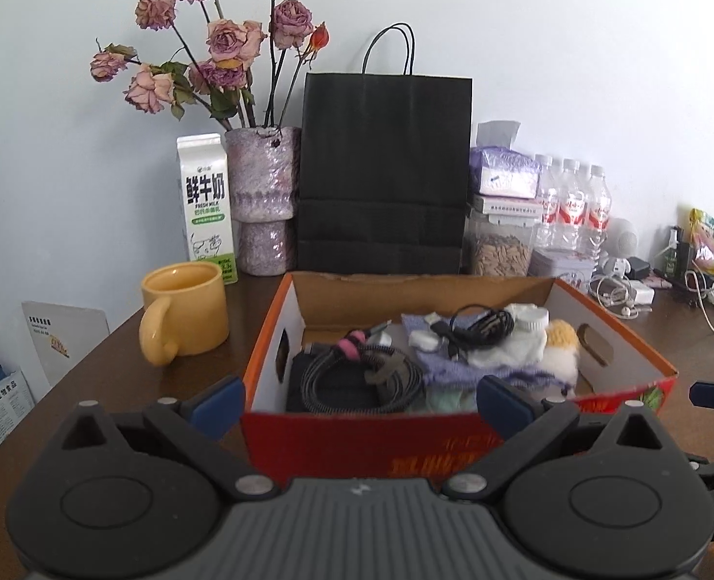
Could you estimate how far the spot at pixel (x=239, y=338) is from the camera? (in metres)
around 0.398m

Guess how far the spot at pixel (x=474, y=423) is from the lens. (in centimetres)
around 19.0cm

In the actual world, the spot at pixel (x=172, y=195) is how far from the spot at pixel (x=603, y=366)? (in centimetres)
around 76.6cm

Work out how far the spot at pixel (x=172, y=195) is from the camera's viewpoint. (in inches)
around 25.8in

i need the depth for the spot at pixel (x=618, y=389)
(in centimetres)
around 26.7cm

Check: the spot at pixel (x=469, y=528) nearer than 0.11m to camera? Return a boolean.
true

